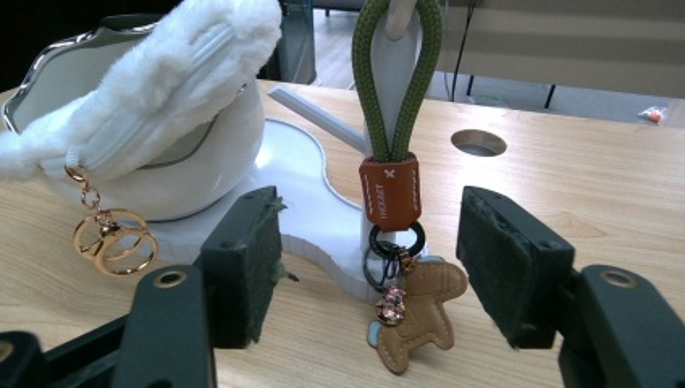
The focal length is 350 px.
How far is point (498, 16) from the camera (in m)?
1.206
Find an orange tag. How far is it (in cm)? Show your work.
Location: (391, 189)
Endpoints: (364, 196), (419, 191)
Size in pixels = √((419 − 364)² + (196 − 191)²) = 55 px
Actual size ≈ 2.3 cm
Depth = focal length × actual size ÷ size in pixels = 350 × 2.3 ÷ 55 = 14.6 cm
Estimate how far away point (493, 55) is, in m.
1.290
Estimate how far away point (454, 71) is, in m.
1.327
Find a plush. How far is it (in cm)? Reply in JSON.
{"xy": [181, 75], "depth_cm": 13.0}
